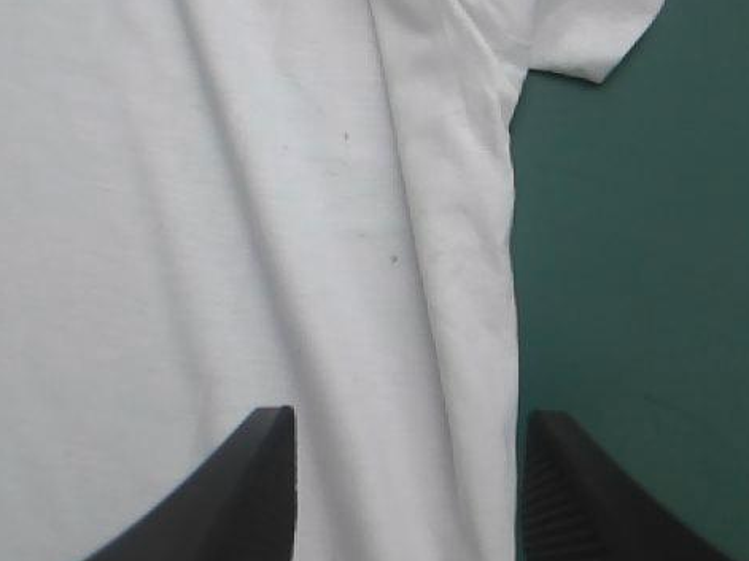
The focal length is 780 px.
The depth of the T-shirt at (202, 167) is 31.7 centimetres.
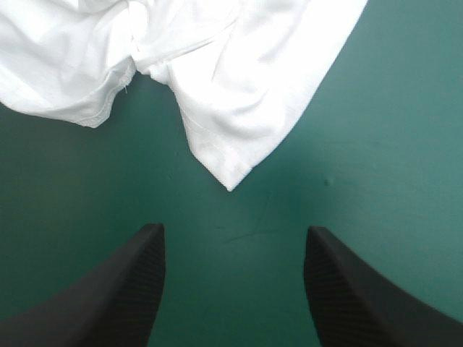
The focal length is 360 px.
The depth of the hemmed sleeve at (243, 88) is 22.2 centimetres.
